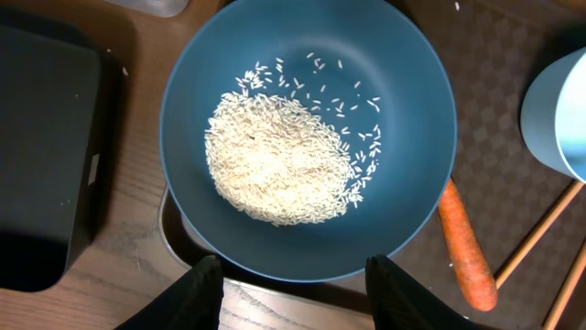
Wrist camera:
Input: To separate the light blue cup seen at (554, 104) from the gripper, is it good advice to move the light blue cup toward the camera image's left?
Output: No
Input: If the items were listed from top to bottom as they appear in the image, would the light blue cup come after the carrot?
Output: No
Input: Which way, left or right, should a helper shove the light blue cup, as seen by the camera, so the gap between it and the gripper grows?
Output: Right
Input: Turn this photo upside down. Is the gripper then to the right or left of the carrot?
Output: Right
